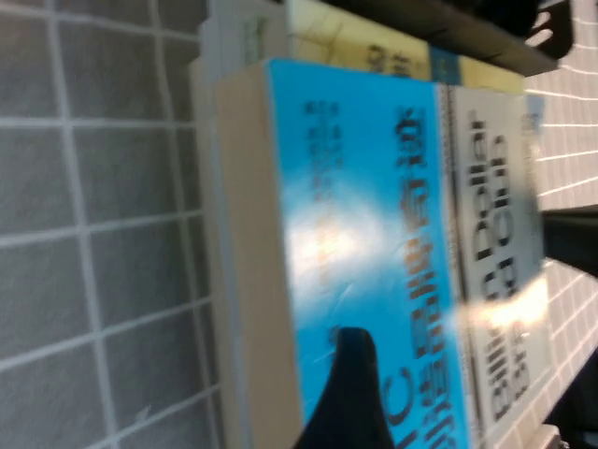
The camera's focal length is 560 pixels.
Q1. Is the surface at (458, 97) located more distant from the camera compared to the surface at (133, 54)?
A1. Yes.

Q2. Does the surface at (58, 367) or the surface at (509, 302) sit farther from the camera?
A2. The surface at (509, 302).

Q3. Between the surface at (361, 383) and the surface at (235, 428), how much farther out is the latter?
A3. 17.2 cm.

